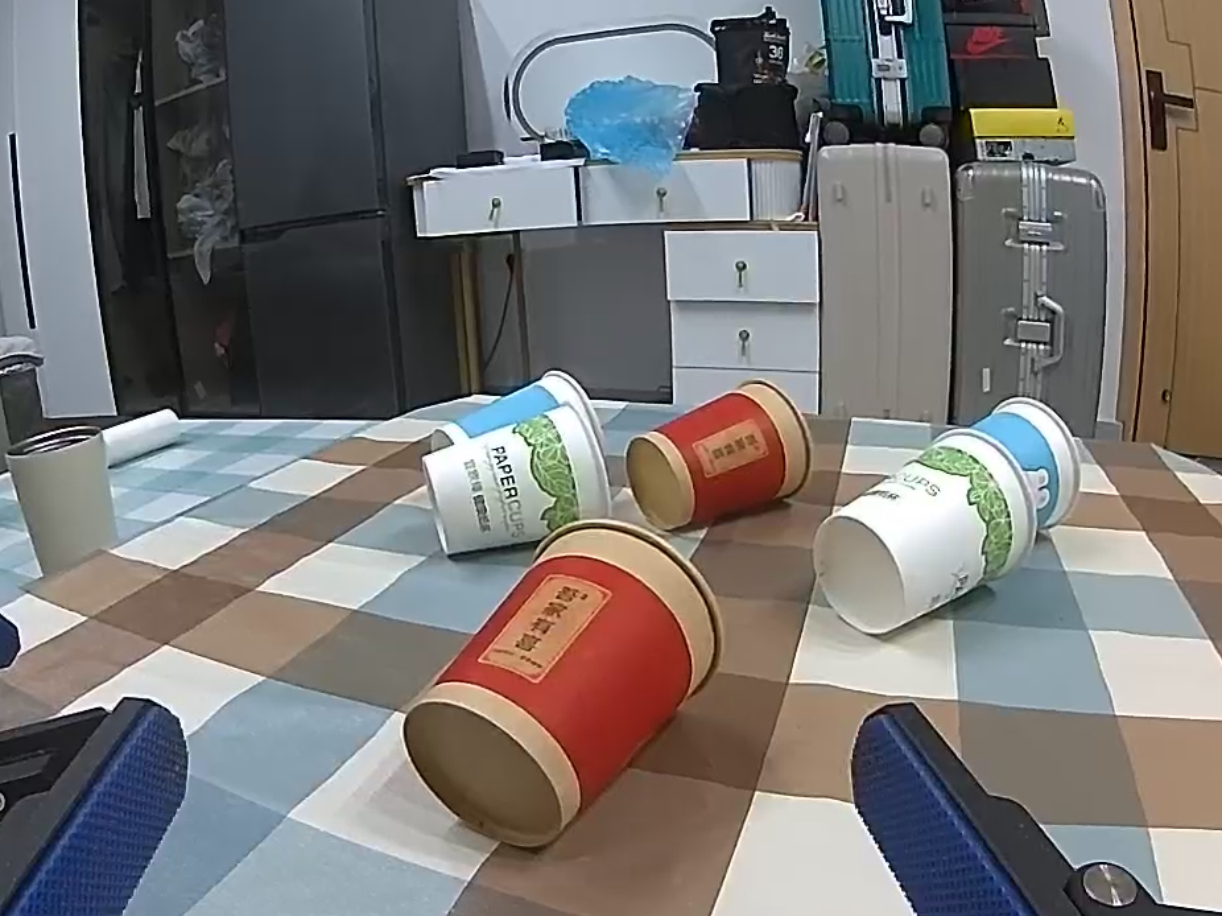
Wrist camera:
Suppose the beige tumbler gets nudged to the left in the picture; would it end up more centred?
no
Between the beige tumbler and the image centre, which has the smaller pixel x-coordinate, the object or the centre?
the object
